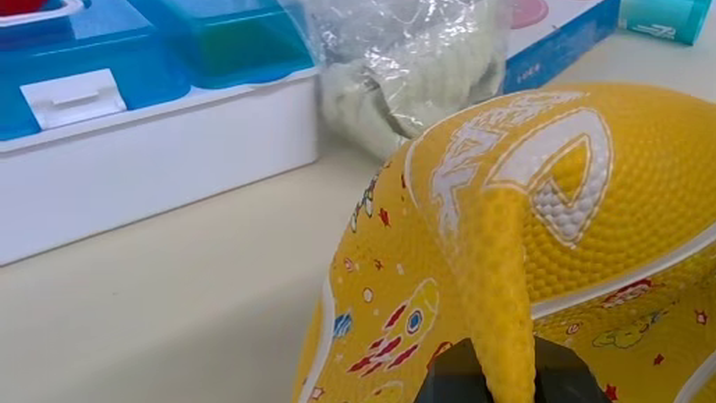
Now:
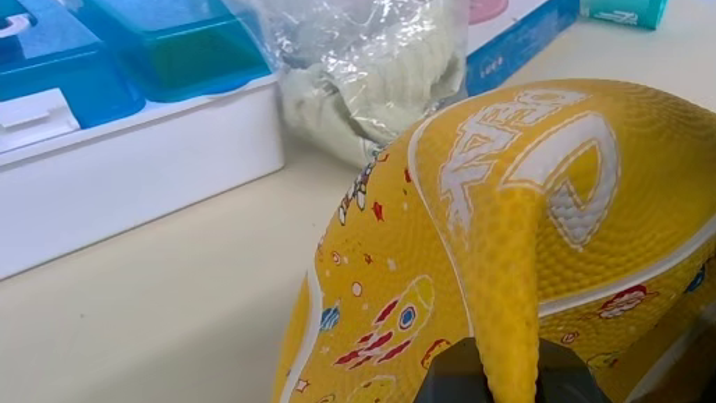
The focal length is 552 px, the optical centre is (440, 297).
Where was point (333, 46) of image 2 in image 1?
[377, 42]
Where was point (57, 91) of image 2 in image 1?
[107, 71]
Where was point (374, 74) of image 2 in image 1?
[415, 72]
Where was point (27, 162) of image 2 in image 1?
[73, 139]
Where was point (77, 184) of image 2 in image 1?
[118, 164]
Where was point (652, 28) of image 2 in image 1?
[689, 44]
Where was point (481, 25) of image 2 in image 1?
[522, 30]
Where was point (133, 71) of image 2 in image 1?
[179, 57]
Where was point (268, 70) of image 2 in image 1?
[311, 62]
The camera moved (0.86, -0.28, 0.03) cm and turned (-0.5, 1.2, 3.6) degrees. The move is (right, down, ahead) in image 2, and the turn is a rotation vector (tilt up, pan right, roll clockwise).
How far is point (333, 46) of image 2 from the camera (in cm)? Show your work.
Same point in image 1: (377, 42)
Lens distortion: small
Without the rotation = (377, 42) rotated by (0.5, -1.2, -3.6) degrees = (349, 40)
Shift in x = 349 − 333 = 16 px
Pixels from centre = 349 − 440 = -91 px
Depth = (focal length × move right − pixels from centre × move ahead) / shift = (552 × 0.86 − (-91) × 0.03) / 16 = (474.72 − (-2.73)) / 16 = 477.45 / 16 = 29.8 cm
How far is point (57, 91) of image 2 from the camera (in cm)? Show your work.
Same point in image 1: (107, 71)
Lens distortion: small
Without the rotation = (107, 71) rotated by (0.5, -1.2, -3.6) degrees = (76, 84)
Shift in x = 76 − 57 = 19 px
Pixels from centre = 76 − 440 = -364 px
Depth = (focal length × move right − pixels from centre × move ahead) / shift = (552 × 0.86 − (-364) × 0.03) / 19 = (474.72 − (-10.92)) / 19 = 485.64 / 19 = 25.6 cm
